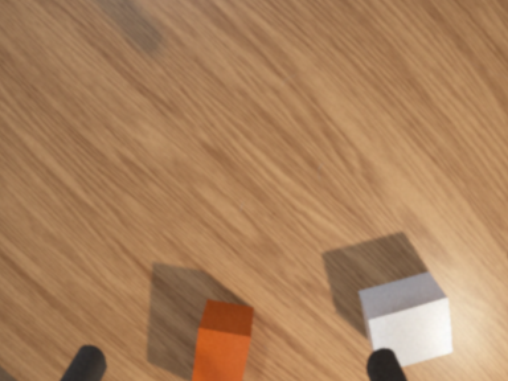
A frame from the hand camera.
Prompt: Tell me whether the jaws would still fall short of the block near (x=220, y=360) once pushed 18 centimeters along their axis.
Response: No

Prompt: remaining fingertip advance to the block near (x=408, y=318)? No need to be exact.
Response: Approx. 8 centimeters

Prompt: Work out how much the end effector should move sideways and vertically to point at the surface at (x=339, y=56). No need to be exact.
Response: 6 centimeters right; 13 centimeters up

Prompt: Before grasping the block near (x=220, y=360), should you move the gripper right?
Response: No

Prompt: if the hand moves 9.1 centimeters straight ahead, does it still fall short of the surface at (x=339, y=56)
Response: Yes

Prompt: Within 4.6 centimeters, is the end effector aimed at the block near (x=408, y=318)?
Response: No

